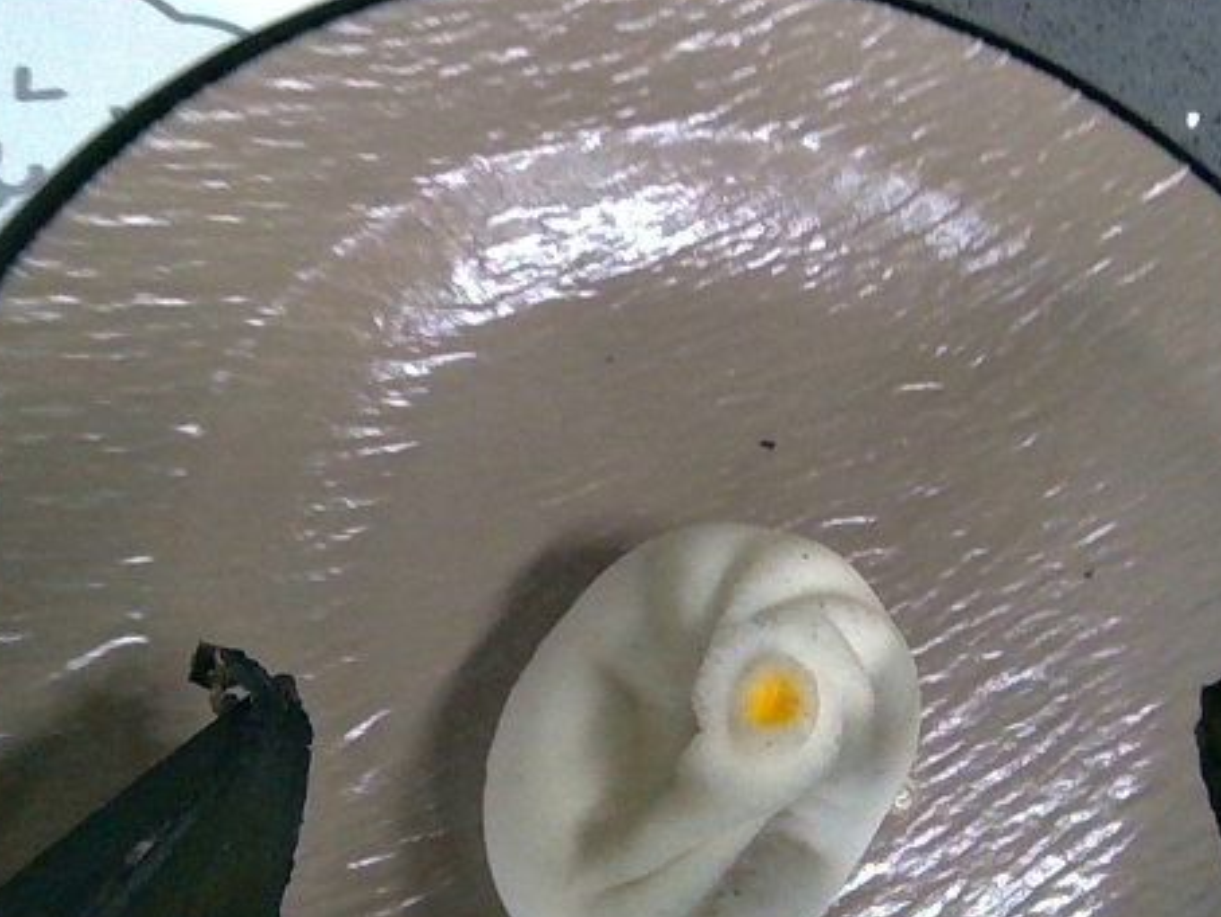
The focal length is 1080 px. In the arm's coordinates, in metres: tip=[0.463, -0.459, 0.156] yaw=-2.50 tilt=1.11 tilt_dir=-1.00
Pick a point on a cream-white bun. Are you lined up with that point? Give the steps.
Cream-white bun: pixel (703, 759)
Where the gripper would land if it went straight down: (715, 753)
Gap right in the picture ≈ -0.001 m
Gap up in the picture ≈ 0.000 m
Picture right, in the arm's axes = (cos(yaw), sin(yaw)) = (cos(-2.50), sin(-2.50)) = (-0.801, -0.598)
Picture up, in the arm's axes = (-sin(yaw), cos(yaw)) = (0.598, -0.801)
Move = gap right × picture right + gap up × picture up = -0.001 × (-0.801, -0.598) + 0.000 × (0.598, -0.801) = (0.001, 0.001) m
Target = tip + move = (0.463, -0.459) + (0.001, 0.001) = (0.464, -0.458) m
Distance to move = √(0.001² + 0.001²) = 0.001 m
Lined up (within 0.02 m)? 0.001 < 0.02, so yes
